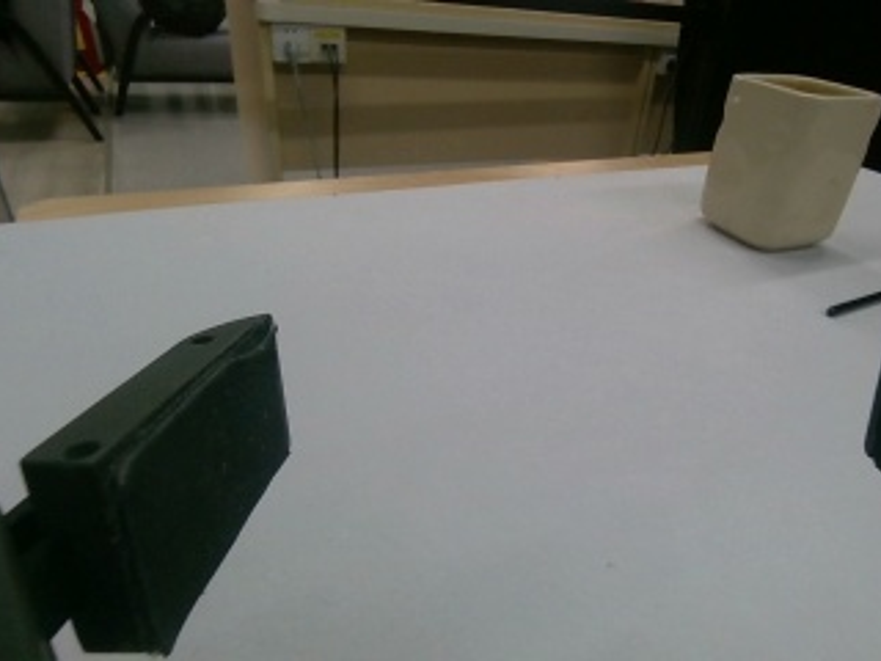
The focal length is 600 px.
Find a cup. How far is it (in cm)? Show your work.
Pixel: (788, 161)
Edges: (714, 143), (854, 181)
Apparent size = sqrt((854 - 714)^2 + (181 - 143)^2) = 145 px
Actual size ≈ 9.9 cm
Depth = focal length * actual size / apparent size = 600 * 9.9 / 145 = 41.0 cm
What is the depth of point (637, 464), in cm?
23.2
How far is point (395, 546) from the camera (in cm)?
18.9
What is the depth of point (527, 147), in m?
1.859
